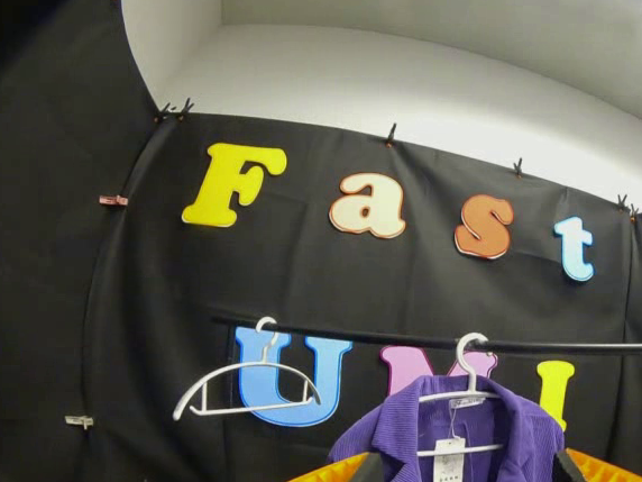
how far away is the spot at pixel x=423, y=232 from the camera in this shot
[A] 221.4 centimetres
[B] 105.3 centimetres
[B]
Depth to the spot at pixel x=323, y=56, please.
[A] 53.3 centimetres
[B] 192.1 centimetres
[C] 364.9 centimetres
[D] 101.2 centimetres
[B]
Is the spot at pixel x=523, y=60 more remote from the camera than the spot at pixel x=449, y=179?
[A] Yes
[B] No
[A]
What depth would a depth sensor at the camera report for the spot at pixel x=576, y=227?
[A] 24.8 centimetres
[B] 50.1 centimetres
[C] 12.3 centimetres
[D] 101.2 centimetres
[D]
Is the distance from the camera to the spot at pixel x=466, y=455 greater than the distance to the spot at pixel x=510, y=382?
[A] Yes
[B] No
[B]
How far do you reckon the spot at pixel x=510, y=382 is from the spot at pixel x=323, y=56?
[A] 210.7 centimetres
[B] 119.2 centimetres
[A]
